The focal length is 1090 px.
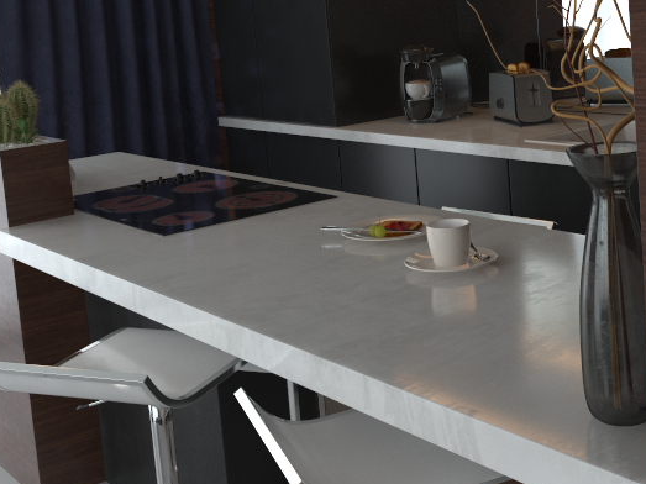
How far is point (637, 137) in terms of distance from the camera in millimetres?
1125

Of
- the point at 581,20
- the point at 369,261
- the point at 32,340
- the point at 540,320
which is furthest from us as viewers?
the point at 581,20

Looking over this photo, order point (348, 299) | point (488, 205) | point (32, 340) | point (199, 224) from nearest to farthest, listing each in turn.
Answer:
point (348, 299) < point (199, 224) < point (32, 340) < point (488, 205)

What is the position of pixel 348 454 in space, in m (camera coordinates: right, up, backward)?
(0.04, -0.31, -1.67)

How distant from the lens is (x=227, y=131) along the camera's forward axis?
5115 millimetres

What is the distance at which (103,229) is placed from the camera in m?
2.83

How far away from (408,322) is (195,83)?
3.43 metres

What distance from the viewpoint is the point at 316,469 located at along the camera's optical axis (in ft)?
5.27

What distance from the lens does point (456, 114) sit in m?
4.27

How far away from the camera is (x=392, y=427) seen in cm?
174

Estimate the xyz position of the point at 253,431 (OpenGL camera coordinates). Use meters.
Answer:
(-0.15, -0.43, -2.60)

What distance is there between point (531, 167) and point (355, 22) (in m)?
1.21

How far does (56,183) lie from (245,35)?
1.97 m

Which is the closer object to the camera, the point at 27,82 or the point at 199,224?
the point at 199,224

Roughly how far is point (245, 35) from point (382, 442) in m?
3.37

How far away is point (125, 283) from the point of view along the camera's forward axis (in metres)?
2.30

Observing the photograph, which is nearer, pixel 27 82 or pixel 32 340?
pixel 32 340

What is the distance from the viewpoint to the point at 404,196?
4071mm

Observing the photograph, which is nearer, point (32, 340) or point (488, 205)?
point (32, 340)

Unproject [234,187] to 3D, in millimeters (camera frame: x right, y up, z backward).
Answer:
(-256, 162, -3224)

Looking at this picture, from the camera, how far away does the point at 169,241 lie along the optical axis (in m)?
2.62

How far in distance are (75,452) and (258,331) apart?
1482mm

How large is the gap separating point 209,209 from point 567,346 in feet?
4.84
